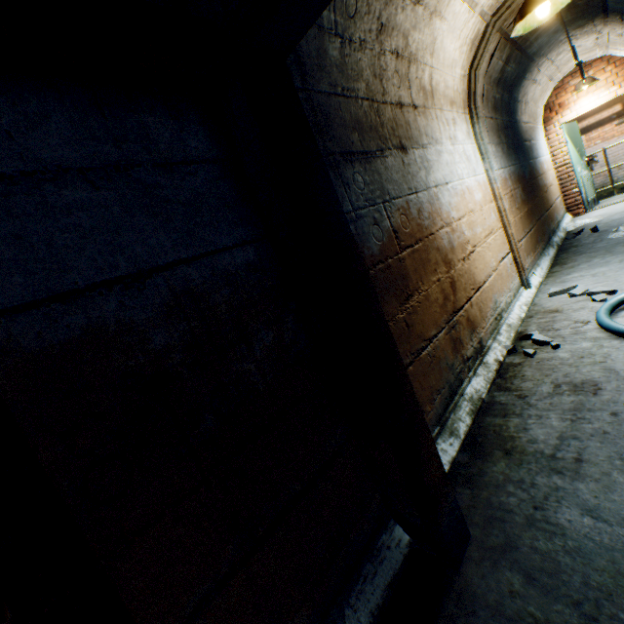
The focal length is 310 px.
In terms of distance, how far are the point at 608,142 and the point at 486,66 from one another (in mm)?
9963

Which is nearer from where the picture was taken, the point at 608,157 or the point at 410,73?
the point at 410,73

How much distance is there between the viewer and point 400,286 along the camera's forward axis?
197 cm

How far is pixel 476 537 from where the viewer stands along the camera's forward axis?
141cm

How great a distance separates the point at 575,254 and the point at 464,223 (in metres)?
3.14

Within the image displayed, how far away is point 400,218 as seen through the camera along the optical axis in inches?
83.4

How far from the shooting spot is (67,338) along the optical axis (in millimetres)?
827

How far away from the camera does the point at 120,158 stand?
993mm

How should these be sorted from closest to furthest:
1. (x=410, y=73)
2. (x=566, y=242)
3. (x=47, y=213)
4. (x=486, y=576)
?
(x=47, y=213) < (x=486, y=576) < (x=410, y=73) < (x=566, y=242)

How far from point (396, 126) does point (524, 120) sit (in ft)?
17.1

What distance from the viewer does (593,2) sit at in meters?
3.80

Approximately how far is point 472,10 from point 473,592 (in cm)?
422

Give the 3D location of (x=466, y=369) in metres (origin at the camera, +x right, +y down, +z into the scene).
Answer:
(1.19, 0.44, 2.40)

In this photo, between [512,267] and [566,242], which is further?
[566,242]

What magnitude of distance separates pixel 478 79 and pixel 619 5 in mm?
2271

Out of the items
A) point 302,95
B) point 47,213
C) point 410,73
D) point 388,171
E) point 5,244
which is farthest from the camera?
point 410,73

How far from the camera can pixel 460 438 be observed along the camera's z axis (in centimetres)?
197

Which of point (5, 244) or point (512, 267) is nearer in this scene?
point (5, 244)

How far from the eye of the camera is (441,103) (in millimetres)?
2963

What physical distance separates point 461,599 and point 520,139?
257 inches

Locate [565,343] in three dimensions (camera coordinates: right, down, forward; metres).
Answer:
(2.10, 0.26, 2.59)

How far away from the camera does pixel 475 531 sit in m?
1.43

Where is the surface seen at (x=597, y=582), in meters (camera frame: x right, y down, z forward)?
(1.00, 0.95, 1.10)
